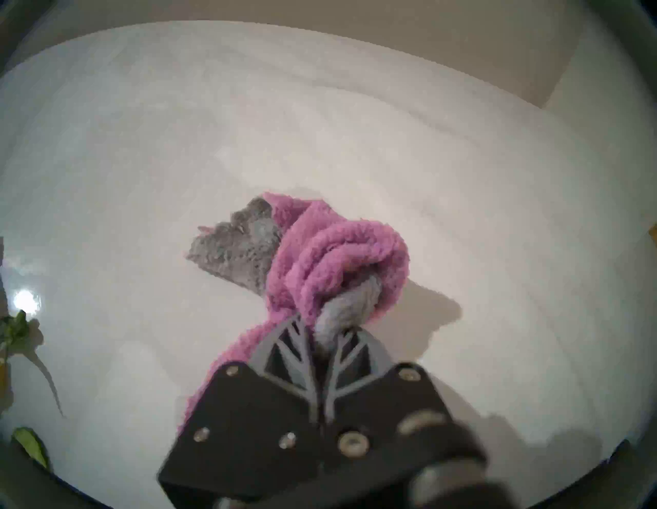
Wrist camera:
### What's the distance from my viewpoint to the cloth @ (341, 269)? Roughly is fine. Spell it out.
Ninety-six millimetres

### Tell me the distance from the camera to the spot at (312, 347). Roughly is fine. Spell it out.
Ninety-five millimetres

### Let me check the distance from the spot at (396, 368) to the cloth @ (341, 269). Roughly is fine. Spell it out.
Thirty-nine millimetres

### Could you estimate how much farther the spot at (530, 307) is from the camera than the spot at (396, 368)? Roughly is fine. Spell it out.
Seventy-one millimetres

### how far apart the spot at (530, 307) and the spot at (487, 260)
Roughly is fine. Spell it out.
Forty-two millimetres

### How much more remote from the camera is the spot at (487, 260) than the spot at (91, 304)? Roughly is fine. Spell it out.
Fifty-nine millimetres

### Could you estimate how far the spot at (466, 320) is from the camera? Roughly is fine. Spell it out.
One hundred thirty-three millimetres

### Checking: how far is the spot at (299, 273) from my camera right now? Roughly is fine. Spell it out.
Ninety-nine millimetres

